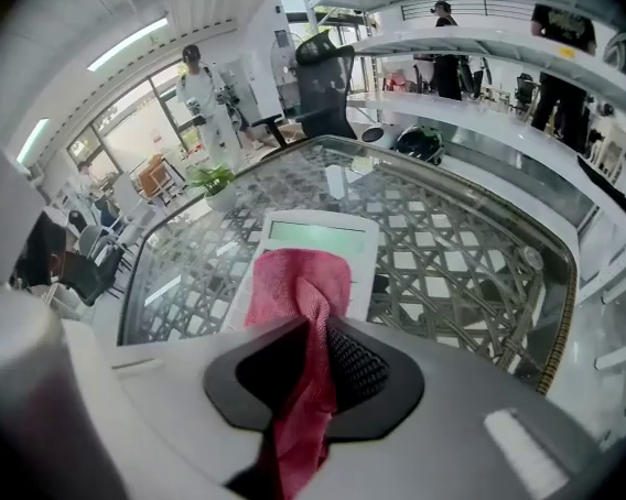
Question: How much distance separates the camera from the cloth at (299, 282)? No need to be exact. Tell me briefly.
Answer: Along the camera's viewing axis, the cloth at (299, 282) is 12 cm out.

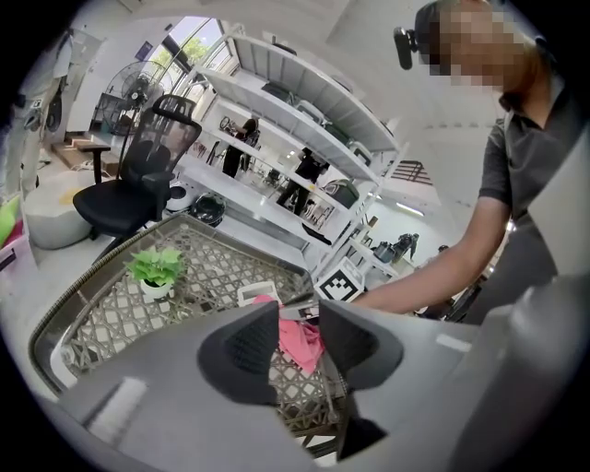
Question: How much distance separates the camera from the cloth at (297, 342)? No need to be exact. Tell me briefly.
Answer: Along the camera's viewing axis, the cloth at (297, 342) is 27 cm out.

